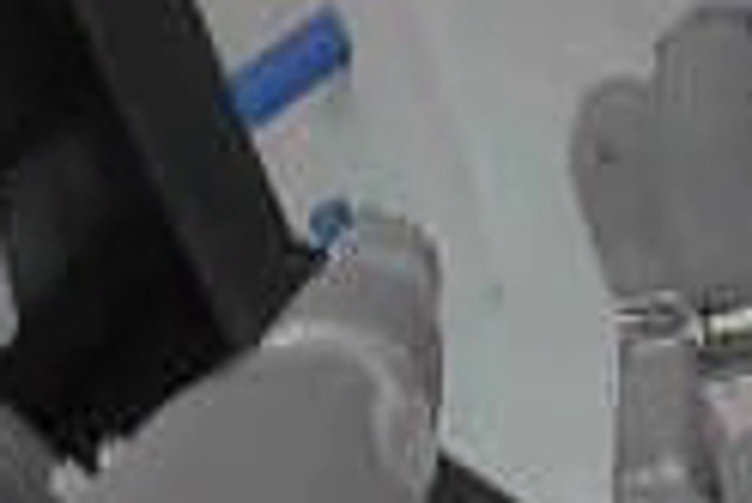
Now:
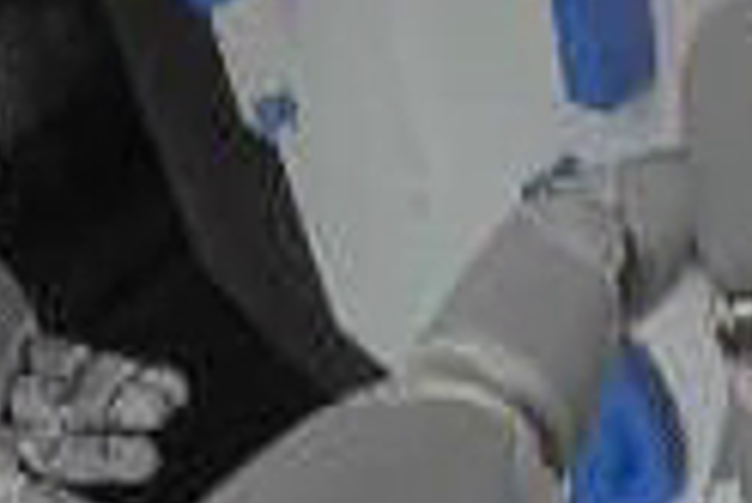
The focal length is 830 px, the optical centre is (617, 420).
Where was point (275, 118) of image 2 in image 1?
[331, 229]
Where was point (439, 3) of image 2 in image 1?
[506, 86]
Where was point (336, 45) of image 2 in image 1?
[394, 145]
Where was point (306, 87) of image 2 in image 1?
[359, 195]
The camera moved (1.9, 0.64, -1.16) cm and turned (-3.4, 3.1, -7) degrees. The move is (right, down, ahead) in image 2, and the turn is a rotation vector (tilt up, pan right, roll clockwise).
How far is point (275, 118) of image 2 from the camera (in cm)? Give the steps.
In image 1: (331, 229)
Lens distortion: too large to triangulate
Estimated depth ≈ 30.1 cm
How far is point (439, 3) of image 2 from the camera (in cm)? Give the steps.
In image 1: (506, 86)
Lens distortion: too large to triangulate
Estimated depth ≈ 22.2 cm
